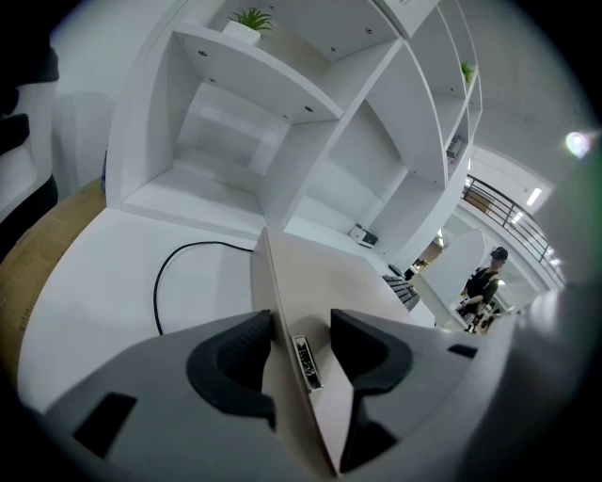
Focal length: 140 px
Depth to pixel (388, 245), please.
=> 28.4 inches
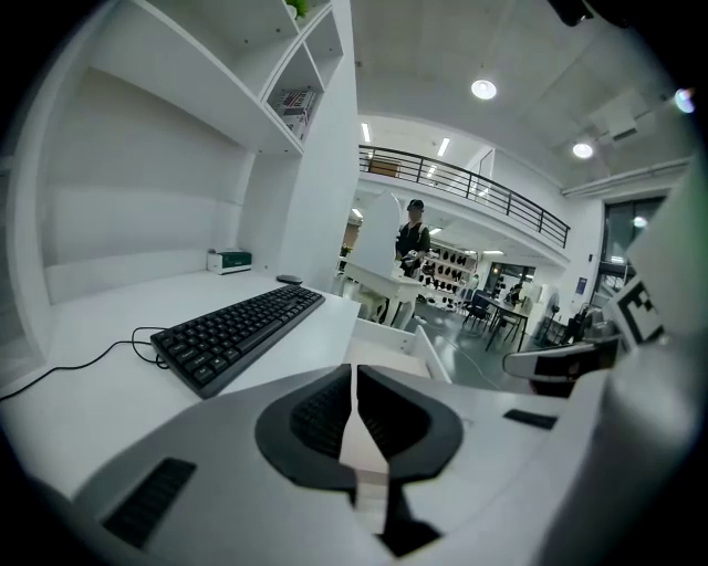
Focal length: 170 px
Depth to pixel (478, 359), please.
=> 78.4 inches
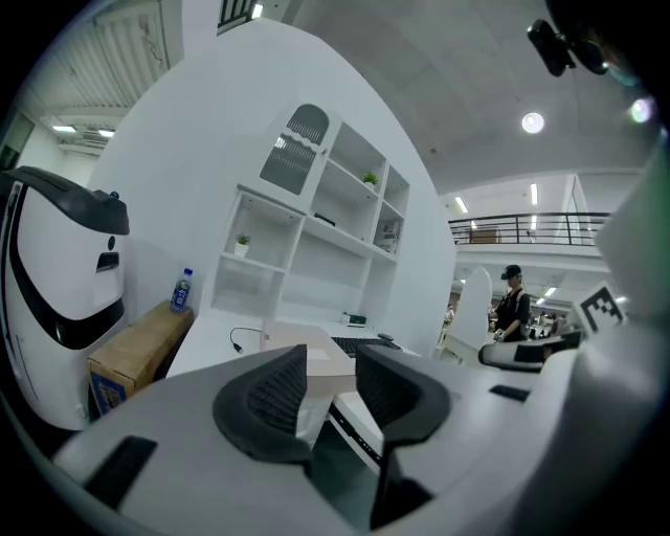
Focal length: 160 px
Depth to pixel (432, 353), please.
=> 80.5 inches
